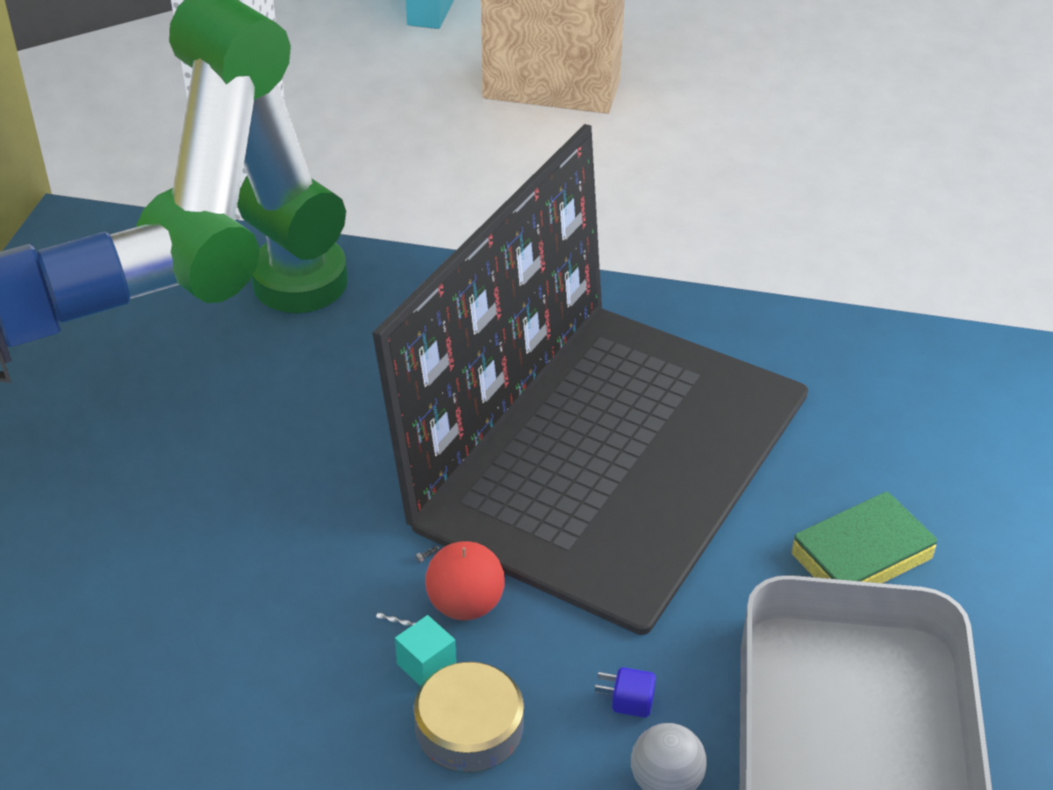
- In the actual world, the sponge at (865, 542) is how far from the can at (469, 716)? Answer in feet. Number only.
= 1.3
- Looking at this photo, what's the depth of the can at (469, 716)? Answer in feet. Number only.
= 3.9
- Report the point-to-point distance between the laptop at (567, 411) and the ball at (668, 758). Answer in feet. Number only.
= 1.4
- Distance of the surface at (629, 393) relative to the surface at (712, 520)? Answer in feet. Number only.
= 0.6
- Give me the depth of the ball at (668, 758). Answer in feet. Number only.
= 3.8
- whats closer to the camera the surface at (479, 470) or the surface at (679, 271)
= surface at (479, 470)
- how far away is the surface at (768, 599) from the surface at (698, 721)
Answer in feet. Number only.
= 0.4
